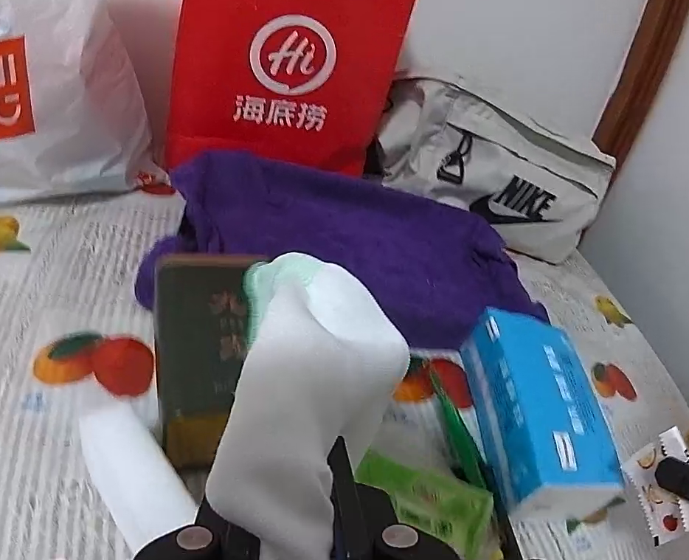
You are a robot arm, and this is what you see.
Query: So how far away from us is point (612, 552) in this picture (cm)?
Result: Around 26.0cm.
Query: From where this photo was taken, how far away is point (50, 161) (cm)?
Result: That's 32.7cm.
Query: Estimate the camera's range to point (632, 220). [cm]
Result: Its depth is about 70.8cm.
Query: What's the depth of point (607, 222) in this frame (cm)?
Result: Close to 76.3cm.
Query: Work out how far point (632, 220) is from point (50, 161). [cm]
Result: ~86.9cm
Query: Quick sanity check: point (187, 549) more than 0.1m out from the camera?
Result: No.
